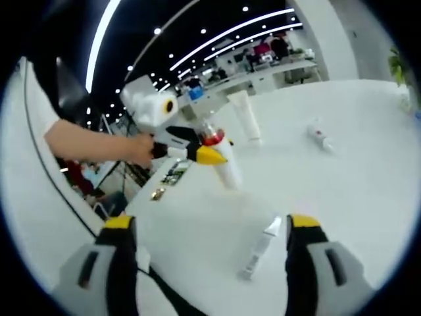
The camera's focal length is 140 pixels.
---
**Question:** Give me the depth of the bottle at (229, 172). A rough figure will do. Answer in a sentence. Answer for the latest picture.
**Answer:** Its depth is about 25 cm.

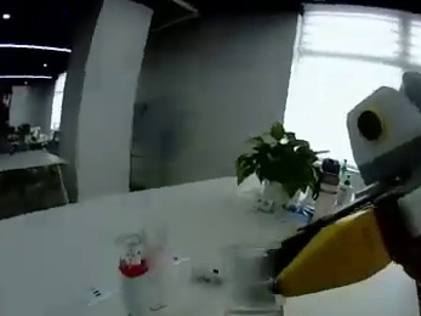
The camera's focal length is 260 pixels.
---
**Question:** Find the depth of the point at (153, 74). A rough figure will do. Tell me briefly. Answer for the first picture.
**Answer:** Looks like 446 cm.

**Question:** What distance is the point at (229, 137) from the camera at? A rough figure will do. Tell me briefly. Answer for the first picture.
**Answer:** About 58 cm.

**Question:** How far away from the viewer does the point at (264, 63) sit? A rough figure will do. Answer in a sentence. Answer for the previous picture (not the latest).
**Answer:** I'd say 264 cm.

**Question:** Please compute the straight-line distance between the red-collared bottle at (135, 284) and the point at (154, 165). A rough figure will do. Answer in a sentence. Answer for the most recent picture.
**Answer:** I get 332 cm.

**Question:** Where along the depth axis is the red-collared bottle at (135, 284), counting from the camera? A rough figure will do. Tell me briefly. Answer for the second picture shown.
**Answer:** Depth: 31 cm.

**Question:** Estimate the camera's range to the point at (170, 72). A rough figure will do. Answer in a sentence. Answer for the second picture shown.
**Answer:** It's roughly 342 cm from the lens.

